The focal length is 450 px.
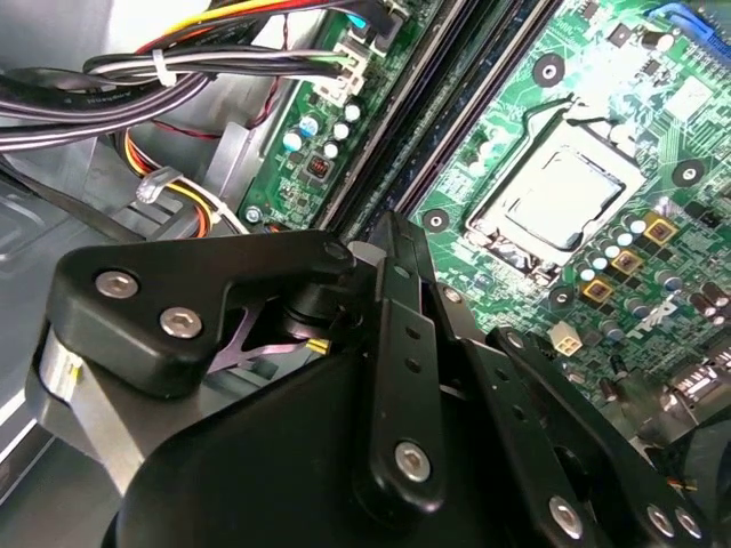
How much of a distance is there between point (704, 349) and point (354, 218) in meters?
0.192

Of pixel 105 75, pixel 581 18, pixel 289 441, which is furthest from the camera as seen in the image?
pixel 581 18

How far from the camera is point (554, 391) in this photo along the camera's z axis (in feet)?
0.342

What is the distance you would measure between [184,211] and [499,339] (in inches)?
5.61

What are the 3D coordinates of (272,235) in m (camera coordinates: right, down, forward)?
(-0.022, -0.008, 0.108)

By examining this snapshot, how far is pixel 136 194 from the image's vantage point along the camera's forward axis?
0.178 meters

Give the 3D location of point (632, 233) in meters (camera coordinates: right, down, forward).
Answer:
(0.119, -0.017, 0.199)

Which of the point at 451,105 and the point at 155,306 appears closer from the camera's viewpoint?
the point at 155,306

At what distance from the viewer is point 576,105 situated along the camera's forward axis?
0.174 m

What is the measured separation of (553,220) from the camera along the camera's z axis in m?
0.197

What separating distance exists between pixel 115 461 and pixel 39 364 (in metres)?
0.026

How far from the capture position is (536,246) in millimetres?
204

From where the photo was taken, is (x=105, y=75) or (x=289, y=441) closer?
(x=289, y=441)

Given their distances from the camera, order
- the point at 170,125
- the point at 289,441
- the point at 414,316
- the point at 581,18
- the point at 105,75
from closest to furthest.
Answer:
the point at 289,441 < the point at 414,316 < the point at 105,75 < the point at 581,18 < the point at 170,125

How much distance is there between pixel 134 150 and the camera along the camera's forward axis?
7.15 inches

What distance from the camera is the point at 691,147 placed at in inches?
7.14

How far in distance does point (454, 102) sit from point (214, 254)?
0.396 ft

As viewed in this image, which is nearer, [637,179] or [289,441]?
[289,441]

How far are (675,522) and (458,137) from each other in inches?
5.72

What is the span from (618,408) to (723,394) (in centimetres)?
5.0

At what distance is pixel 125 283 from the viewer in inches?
2.90

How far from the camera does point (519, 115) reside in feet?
0.596

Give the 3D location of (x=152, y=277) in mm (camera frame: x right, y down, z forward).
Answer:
(-37, 1, 78)
